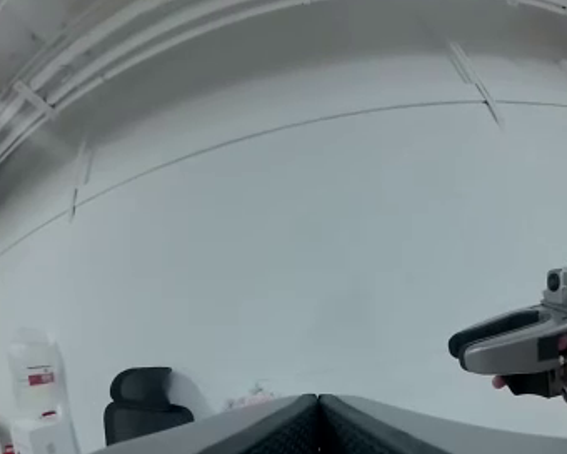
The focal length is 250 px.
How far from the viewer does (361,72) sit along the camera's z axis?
3.961 feet

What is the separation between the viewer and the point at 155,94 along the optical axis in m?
1.613

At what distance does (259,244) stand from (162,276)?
1.605 ft

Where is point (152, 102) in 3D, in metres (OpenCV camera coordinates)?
(-0.876, -0.841, 1.587)

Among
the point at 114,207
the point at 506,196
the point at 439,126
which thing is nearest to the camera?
the point at 506,196

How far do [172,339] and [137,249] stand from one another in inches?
19.42

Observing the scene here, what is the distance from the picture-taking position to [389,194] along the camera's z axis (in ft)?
3.083

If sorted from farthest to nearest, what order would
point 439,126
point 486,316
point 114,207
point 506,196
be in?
1. point 114,207
2. point 439,126
3. point 506,196
4. point 486,316

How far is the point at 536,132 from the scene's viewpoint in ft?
2.791

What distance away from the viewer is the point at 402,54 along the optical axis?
47.25 inches

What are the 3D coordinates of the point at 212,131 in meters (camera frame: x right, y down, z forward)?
(-0.373, -0.504, 1.313)

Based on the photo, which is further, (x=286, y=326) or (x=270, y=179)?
(x=270, y=179)

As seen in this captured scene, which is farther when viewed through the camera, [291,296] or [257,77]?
[257,77]

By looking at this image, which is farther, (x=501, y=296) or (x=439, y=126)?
(x=439, y=126)

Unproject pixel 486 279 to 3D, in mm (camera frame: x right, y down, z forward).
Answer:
(737, 169, 728)

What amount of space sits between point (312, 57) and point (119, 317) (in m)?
1.707

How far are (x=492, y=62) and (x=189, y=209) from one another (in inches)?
71.96

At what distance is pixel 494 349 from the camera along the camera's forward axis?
13.3 cm

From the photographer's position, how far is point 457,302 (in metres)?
0.733

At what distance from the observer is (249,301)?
0.951 m

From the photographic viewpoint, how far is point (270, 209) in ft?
3.469

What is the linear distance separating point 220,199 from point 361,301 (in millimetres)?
745

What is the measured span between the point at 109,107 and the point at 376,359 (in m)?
2.405
